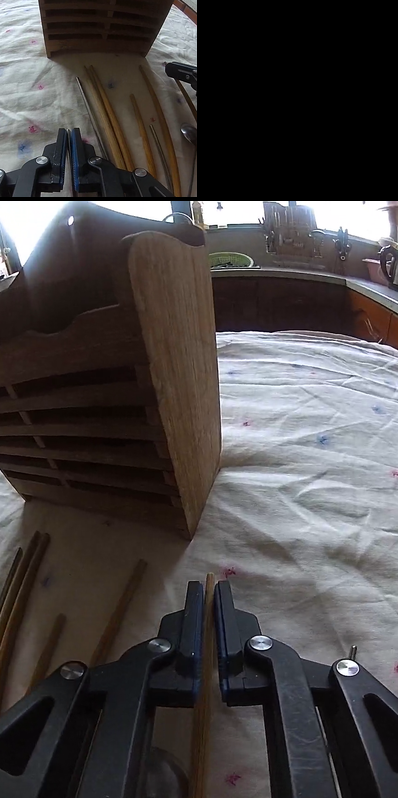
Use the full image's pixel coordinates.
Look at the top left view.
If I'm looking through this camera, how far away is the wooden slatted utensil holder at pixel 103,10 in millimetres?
128 mm

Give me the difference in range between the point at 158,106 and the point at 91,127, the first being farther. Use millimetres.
27 mm

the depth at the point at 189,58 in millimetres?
230 mm

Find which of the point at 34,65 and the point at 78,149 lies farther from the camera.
the point at 34,65

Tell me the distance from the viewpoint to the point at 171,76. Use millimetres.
177 mm

